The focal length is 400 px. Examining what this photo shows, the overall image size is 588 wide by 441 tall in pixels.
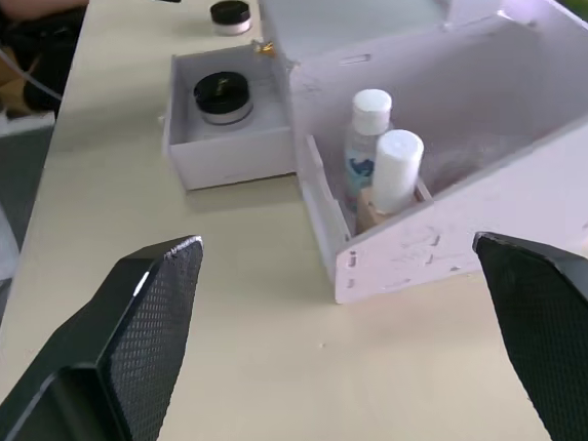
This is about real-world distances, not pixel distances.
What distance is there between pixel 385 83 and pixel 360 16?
5.3cm

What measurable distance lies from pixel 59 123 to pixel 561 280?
19.18 inches

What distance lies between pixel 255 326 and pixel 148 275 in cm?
22.0

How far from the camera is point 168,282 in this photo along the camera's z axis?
0.08 m

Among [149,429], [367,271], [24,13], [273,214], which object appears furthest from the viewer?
[24,13]

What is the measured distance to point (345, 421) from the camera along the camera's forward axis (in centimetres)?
23.9

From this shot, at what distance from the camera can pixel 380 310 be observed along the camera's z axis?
0.28m

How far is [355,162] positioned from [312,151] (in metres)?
0.04

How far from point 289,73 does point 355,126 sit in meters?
0.06

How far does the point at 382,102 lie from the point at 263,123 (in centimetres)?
16.2

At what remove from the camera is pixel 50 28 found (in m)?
0.87

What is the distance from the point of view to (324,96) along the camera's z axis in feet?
0.92

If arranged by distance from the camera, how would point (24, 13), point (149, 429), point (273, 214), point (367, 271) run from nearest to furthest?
point (149, 429) → point (367, 271) → point (273, 214) → point (24, 13)

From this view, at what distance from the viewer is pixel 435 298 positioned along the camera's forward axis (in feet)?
0.93

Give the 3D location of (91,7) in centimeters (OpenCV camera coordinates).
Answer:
(-30.4, -32.0, 60.0)

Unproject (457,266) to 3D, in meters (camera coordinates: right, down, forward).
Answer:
(0.114, 0.032, 0.280)

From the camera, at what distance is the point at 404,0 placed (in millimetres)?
295

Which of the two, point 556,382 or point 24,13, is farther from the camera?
point 24,13

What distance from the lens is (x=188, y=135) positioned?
0.38 metres

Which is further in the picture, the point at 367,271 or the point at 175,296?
the point at 367,271

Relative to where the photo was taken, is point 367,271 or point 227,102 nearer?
point 367,271

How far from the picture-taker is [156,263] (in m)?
0.07

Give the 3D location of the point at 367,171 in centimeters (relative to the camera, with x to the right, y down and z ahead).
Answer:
(4.9, -3.2, 26.6)
